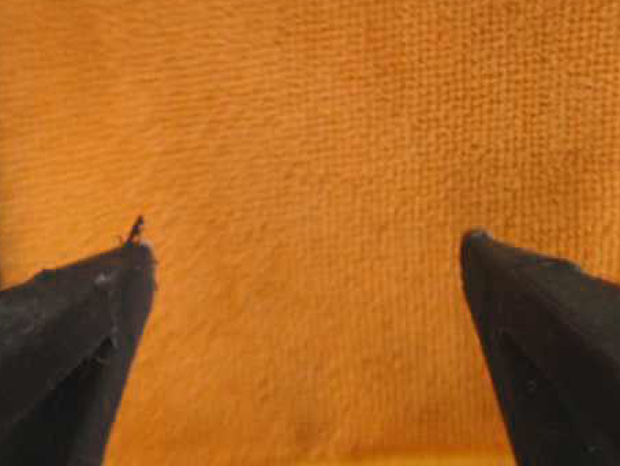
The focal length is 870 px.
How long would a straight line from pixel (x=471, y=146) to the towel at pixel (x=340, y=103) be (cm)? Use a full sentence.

Measured in 3D, the distance from pixel (x=471, y=146) to the towel at pixel (x=340, y=103) is 2.9 cm.

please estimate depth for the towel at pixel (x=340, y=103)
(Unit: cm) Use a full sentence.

The camera depth at the towel at pixel (x=340, y=103) is 18.6 cm.

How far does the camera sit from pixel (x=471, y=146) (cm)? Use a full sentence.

From the lens, pixel (x=471, y=146) is about 18.3 cm away.

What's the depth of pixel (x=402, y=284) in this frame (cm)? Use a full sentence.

The range from the camera to pixel (x=402, y=284) is 19.5 cm.

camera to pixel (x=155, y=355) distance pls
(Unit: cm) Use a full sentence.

Pixel (x=155, y=355) appears at a camera distance of 20.6 cm.

